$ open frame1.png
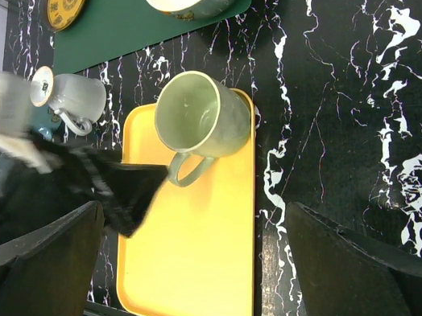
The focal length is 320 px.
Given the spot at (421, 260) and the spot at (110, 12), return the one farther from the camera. The spot at (110, 12) is the more distant one.
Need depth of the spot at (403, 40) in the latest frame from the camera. The spot at (403, 40) in the latest frame sits about 32.0 cm away.
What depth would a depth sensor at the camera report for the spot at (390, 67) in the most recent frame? 32.2 cm.
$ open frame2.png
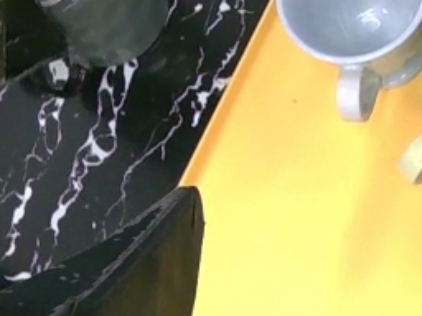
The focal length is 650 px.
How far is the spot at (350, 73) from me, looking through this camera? Maybe 33.7 cm.
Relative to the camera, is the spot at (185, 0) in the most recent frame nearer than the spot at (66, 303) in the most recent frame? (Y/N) N.
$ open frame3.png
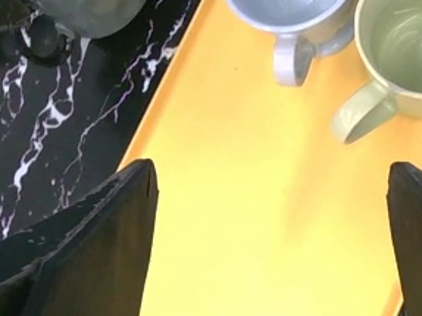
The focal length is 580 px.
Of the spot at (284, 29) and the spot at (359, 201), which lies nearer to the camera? The spot at (284, 29) is closer.
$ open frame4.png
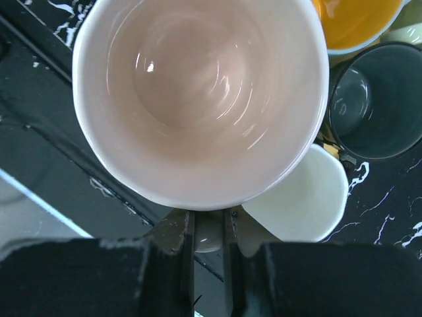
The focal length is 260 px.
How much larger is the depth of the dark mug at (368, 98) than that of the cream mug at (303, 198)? The dark mug at (368, 98) sits 5.6 cm further back.
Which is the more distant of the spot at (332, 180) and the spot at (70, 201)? Probably the spot at (70, 201).
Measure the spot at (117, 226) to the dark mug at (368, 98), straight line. Best guess: 30.9 cm.
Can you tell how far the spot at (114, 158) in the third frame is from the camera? Close to 45.6 cm.
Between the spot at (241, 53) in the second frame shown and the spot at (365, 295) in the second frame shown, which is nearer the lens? Looks like the spot at (365, 295) in the second frame shown.
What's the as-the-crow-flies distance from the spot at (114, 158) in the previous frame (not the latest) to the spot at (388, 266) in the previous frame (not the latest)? Looks like 21.9 cm.
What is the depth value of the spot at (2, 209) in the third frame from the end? About 52.1 cm.
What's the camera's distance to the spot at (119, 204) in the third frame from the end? Estimated at 48.2 cm.
